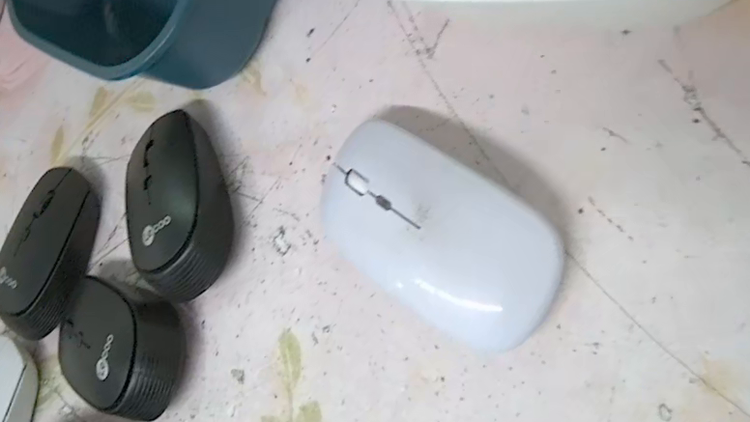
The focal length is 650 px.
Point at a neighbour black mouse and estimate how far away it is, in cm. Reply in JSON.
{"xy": [41, 266], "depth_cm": 37.7}
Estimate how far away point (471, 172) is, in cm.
25.2
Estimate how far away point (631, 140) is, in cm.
24.2
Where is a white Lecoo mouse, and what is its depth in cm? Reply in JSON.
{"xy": [426, 225], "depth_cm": 25.2}
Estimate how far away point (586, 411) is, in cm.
23.4
